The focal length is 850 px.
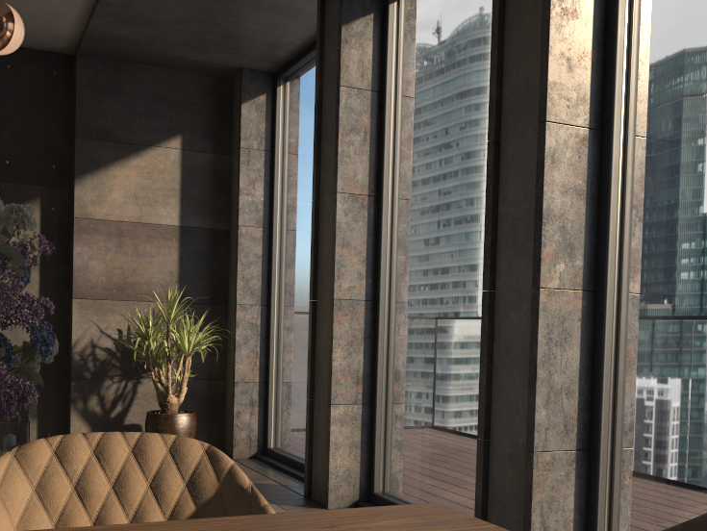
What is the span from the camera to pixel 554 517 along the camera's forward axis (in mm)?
3072

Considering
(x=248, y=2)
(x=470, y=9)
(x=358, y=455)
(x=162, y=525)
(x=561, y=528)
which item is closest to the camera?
(x=162, y=525)

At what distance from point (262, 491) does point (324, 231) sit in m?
1.67

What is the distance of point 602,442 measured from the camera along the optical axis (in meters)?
3.11

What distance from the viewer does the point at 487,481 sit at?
335 centimetres

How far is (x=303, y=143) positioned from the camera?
6.26 m

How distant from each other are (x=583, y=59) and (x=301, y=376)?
3.45m

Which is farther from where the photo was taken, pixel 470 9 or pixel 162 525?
pixel 470 9

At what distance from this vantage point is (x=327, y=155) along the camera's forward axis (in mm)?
5114

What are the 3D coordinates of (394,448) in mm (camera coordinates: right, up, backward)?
(232, -1024, -4677)

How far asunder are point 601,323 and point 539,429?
1.52 ft

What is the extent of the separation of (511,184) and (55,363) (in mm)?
4395

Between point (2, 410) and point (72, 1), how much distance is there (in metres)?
5.60

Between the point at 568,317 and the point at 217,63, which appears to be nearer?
the point at 568,317

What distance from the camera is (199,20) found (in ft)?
18.9

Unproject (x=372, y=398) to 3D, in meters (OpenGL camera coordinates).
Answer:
(0.11, -0.77, -4.88)

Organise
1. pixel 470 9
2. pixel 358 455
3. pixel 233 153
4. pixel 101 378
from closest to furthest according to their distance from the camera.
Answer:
pixel 470 9, pixel 358 455, pixel 101 378, pixel 233 153

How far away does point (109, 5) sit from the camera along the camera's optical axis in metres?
5.54

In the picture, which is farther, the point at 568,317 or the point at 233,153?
the point at 233,153

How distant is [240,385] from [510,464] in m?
3.64

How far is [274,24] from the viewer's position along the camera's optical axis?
18.9 feet

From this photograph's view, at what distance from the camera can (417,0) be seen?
4766mm

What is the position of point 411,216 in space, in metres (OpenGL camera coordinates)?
(0.31, 0.26, -4.68)
